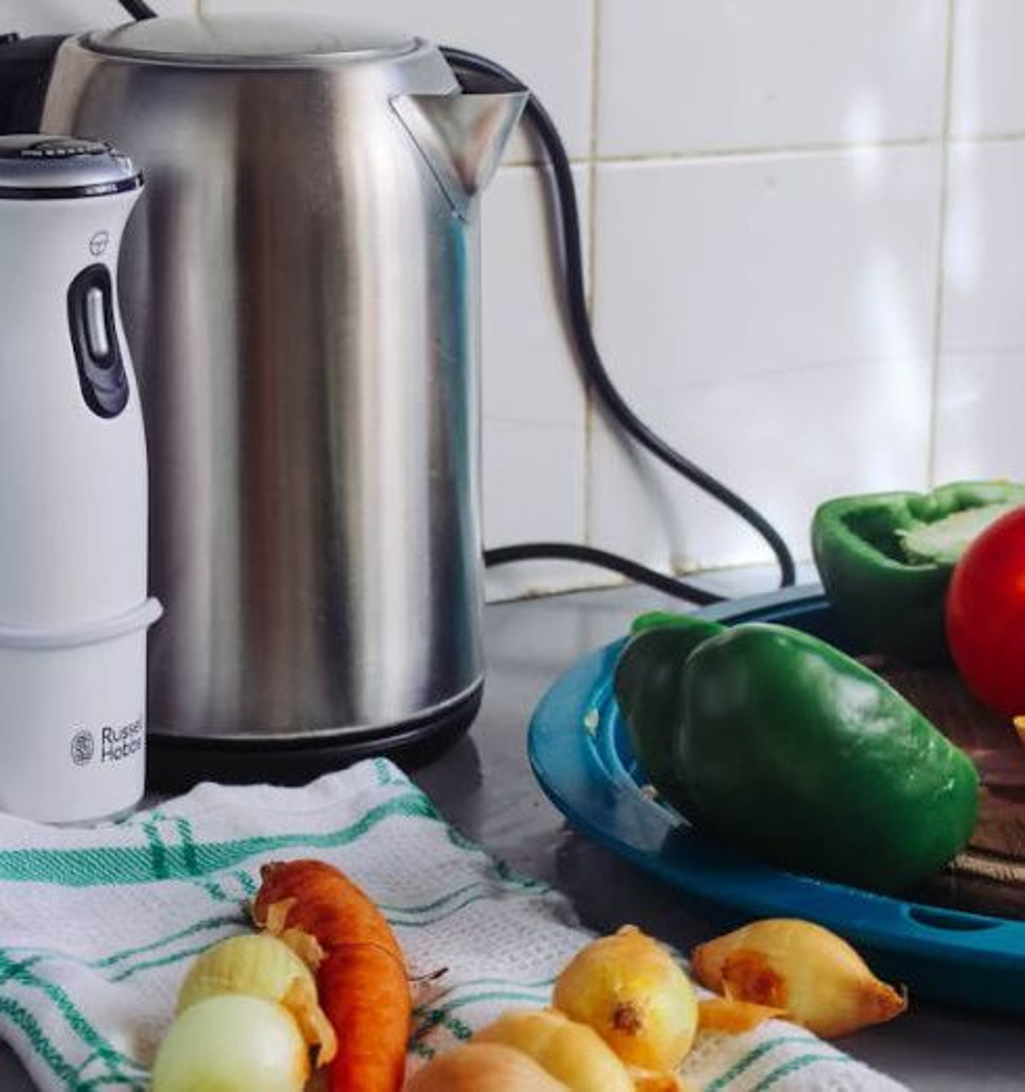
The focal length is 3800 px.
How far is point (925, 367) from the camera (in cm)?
148.6
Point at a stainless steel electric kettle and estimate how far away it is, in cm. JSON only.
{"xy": [300, 373], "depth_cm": 112.8}
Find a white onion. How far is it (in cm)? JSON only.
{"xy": [233, 1049], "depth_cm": 93.2}
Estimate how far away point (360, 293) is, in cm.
113.0
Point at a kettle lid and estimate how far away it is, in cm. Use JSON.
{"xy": [247, 42], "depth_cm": 114.0}
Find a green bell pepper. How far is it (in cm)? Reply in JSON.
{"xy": [793, 754], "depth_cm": 104.8}
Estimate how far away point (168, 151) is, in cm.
111.2
